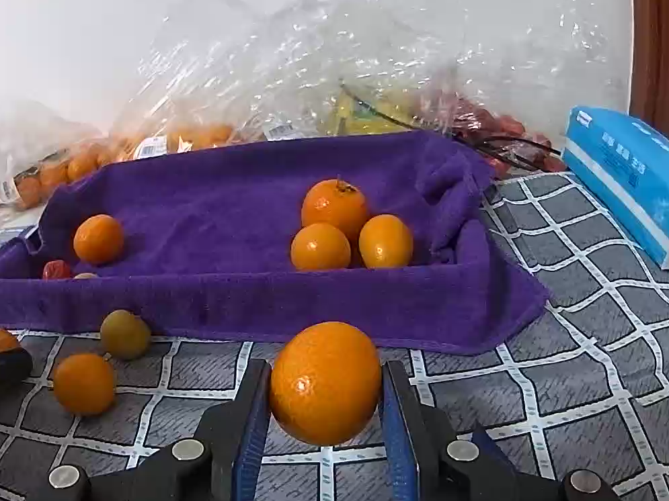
Input: Would getting the purple towel at pixel (210, 220) to the orange at pixel (326, 372) involve moving it closer to the camera or farther from the camera?
Output: closer
Input: right or left: where does the orange at pixel (326, 372) have to go to get to the purple towel at pixel (210, 220)?
Output: left
Input: Is a finger opening of 4.3 cm wide enough for the orange at pixel (326, 372)? (Y/N)
Output: Y
Input: Which vertical direction in the image is the purple towel at pixel (210, 220) from the orange at pixel (326, 372)? Answer up or down.
Output: up
